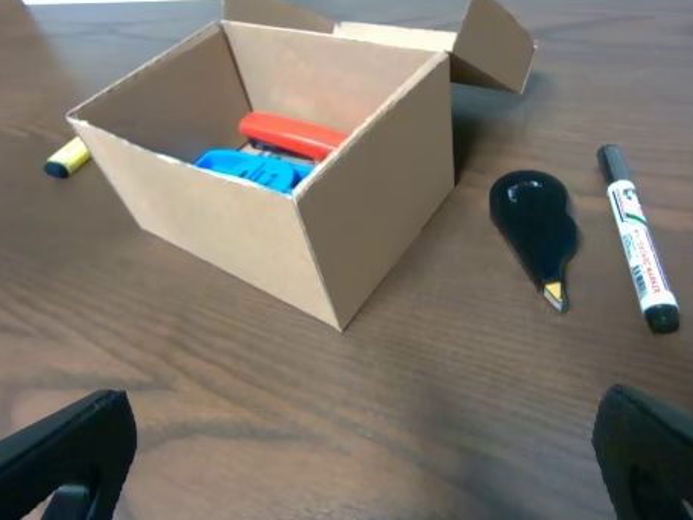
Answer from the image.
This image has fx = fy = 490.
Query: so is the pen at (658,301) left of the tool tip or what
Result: no
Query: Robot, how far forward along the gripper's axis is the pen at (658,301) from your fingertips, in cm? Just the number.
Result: 13.2
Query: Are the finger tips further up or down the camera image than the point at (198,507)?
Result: up
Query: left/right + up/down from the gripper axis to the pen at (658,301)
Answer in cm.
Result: right: 14.3, then down: 5.2
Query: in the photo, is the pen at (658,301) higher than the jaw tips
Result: yes
